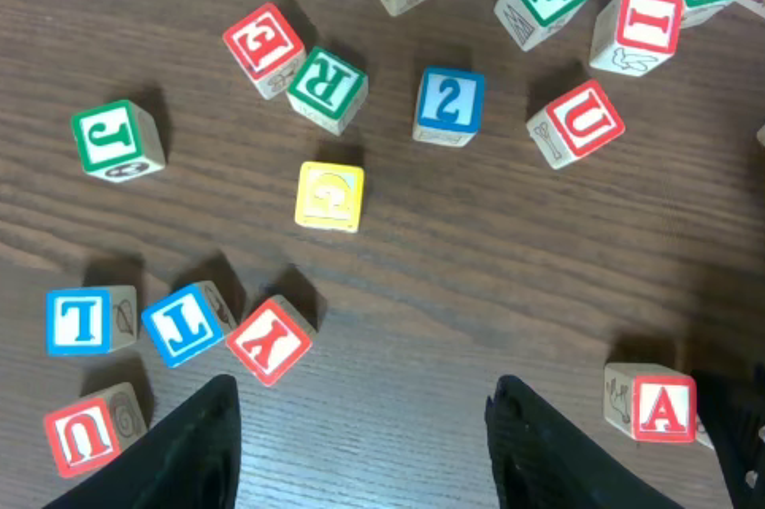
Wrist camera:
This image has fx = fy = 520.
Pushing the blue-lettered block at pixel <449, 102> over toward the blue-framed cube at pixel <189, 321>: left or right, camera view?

left

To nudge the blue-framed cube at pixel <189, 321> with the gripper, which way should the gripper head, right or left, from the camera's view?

left

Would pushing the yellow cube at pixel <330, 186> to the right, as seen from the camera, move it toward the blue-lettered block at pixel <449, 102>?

yes

